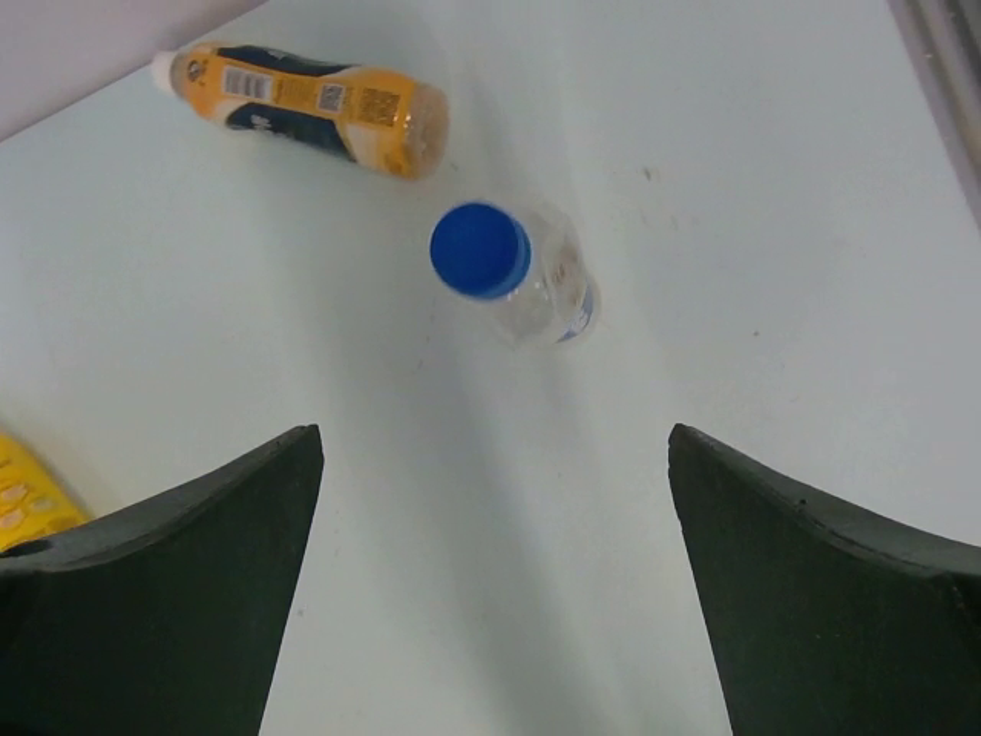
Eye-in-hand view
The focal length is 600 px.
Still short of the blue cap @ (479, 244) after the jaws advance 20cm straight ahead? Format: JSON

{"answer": false}

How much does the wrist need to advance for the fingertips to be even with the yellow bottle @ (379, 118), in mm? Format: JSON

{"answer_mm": 277}

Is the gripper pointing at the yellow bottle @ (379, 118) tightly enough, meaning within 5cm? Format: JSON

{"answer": false}

